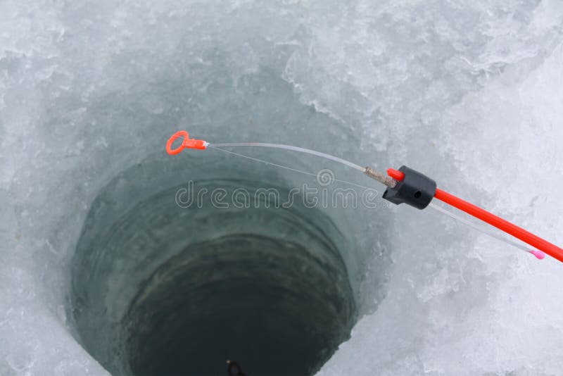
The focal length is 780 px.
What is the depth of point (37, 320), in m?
0.302
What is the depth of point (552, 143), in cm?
32.1
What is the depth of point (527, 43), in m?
0.341
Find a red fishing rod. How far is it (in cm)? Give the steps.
Pixel: (400, 192)
Edge pixels: (172, 136), (560, 248)
Span in pixels = sqrt((560 - 172)^2 + (248 - 136)^2) = 404 px
Actual span: about 15.0 cm
Distance = focal length * actual span / span in pixels = 780 * 15.0 / 404 = 29.0 cm
